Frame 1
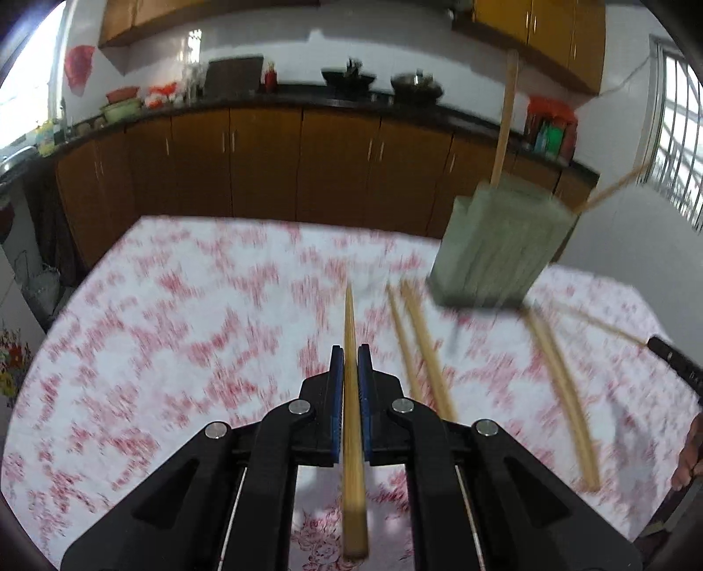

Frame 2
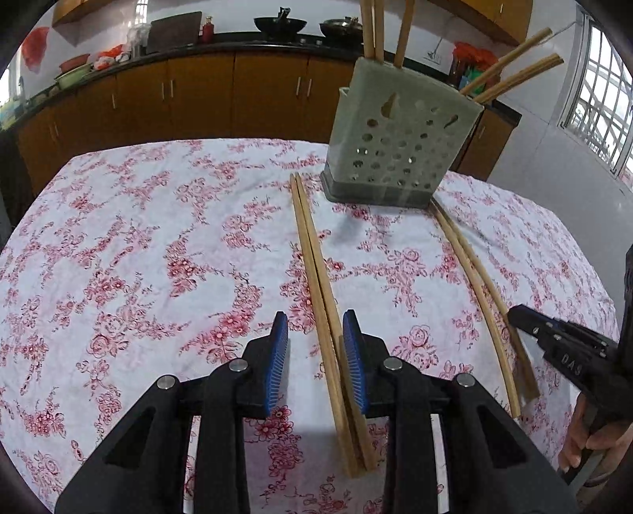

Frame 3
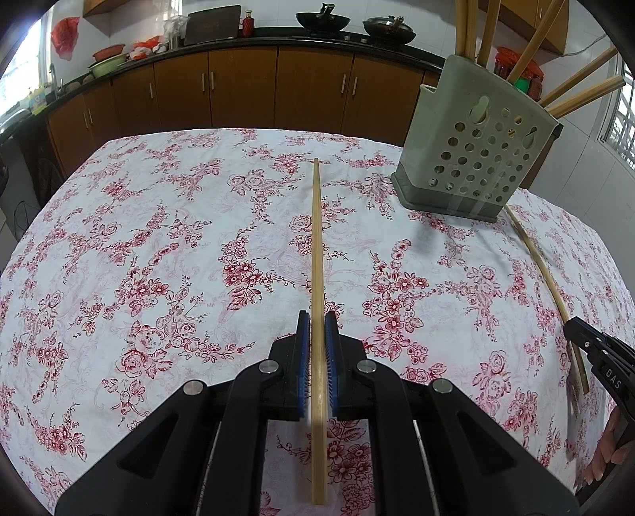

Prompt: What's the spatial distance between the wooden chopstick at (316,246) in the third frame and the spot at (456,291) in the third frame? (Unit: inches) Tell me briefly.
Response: About 4.2 inches apart.

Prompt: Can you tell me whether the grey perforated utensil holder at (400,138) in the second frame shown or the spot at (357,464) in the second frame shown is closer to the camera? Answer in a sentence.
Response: The spot at (357,464) in the second frame shown is in front.

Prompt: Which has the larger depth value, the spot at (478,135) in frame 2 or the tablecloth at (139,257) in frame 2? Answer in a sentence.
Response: The spot at (478,135) in frame 2 is the farther one.

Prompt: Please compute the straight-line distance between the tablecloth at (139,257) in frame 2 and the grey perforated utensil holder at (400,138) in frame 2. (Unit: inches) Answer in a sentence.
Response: The distance is about 9.7 inches.

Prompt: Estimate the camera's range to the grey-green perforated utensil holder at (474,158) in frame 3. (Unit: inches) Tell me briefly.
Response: 6.5 inches or so.

